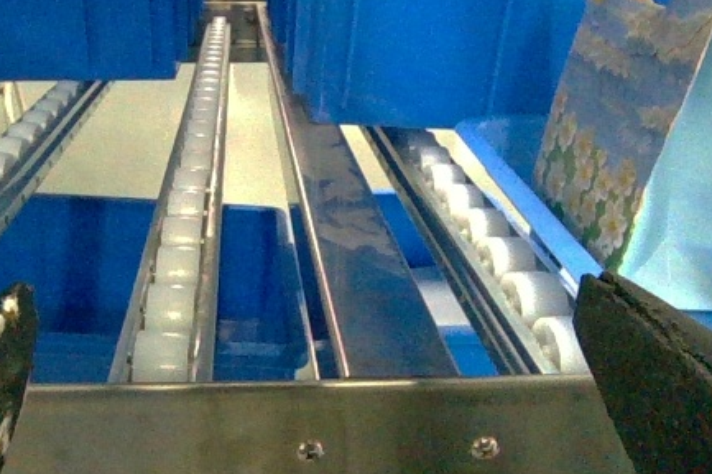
**Question:** To set a cup down right next to the roller lanes at <183, 221>, which side of the image should it go on, left or right?
1. right
2. left
**Answer:** 2. left

**Question:** To slip past the roller lanes at <183, 221> without contact, should the gripper travel along the right or left part of the frame?
1. left
2. right
**Answer:** 2. right

